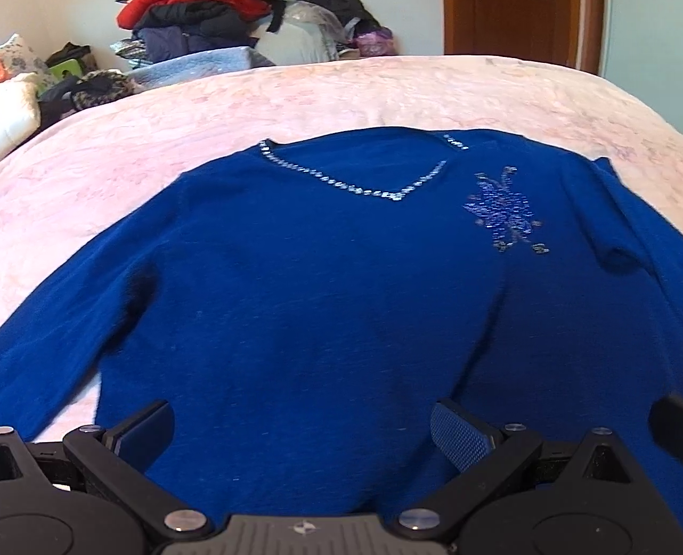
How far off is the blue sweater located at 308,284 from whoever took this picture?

25.1 centimetres

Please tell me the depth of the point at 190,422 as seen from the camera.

18.6 centimetres

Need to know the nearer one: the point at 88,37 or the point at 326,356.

the point at 326,356

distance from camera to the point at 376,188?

33.1 centimetres

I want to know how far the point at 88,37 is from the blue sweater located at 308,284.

292.8 centimetres

